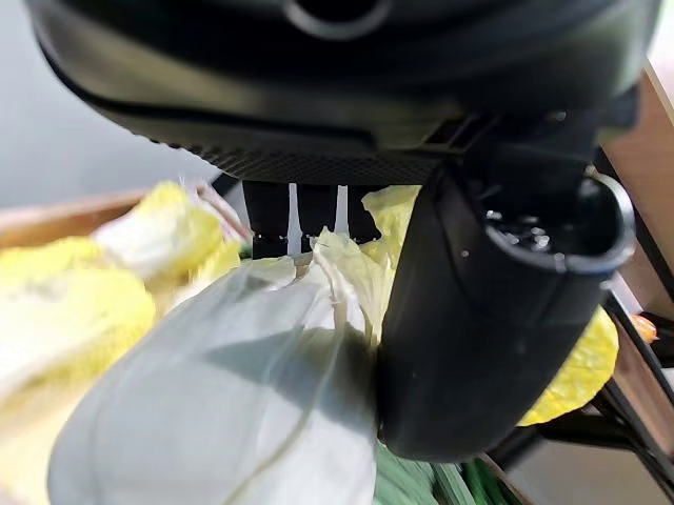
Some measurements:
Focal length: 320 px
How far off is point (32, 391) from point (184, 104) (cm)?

around 27.9 centimeters

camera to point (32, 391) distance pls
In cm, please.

around 21.6 centimeters

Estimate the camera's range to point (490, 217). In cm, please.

around 4.9 centimeters

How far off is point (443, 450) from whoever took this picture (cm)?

around 7.7 centimeters

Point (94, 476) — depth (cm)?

around 6.2 centimeters

